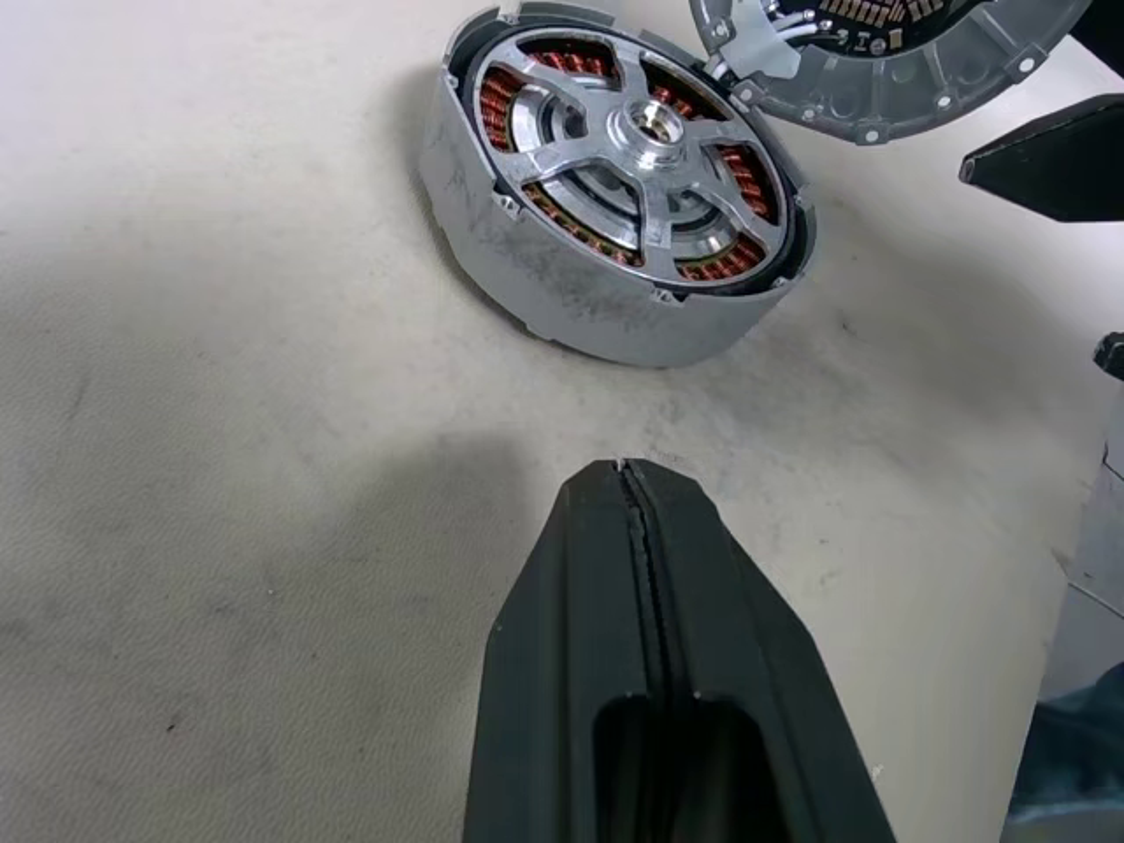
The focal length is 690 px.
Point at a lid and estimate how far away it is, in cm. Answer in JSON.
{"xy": [868, 71], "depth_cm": 15.2}
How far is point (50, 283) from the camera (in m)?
0.110
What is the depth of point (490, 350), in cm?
13.8
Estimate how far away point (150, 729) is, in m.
0.087
